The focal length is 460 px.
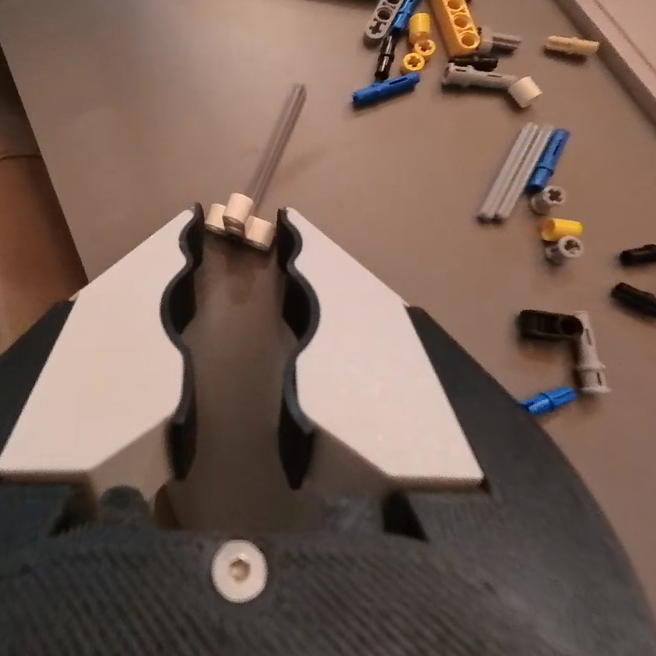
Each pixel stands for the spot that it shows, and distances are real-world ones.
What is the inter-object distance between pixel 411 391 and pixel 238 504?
84 millimetres

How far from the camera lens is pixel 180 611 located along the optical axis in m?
0.050

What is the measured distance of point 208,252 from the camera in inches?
5.85

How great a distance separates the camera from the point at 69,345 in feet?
0.255

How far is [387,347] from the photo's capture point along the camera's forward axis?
0.089 meters

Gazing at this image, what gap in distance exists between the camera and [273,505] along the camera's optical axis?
14.4 cm

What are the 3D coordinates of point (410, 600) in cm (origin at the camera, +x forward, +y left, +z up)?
(5.6, -0.8, -2.7)

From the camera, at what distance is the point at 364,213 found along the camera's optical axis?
15.7 cm

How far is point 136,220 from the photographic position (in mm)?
145

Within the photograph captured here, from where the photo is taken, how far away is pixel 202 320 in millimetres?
146

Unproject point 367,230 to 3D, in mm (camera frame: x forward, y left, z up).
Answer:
(157, -13, 34)

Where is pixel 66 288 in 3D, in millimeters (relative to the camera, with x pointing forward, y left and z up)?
(146, 90, 14)

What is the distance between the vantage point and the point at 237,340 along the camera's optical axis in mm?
147
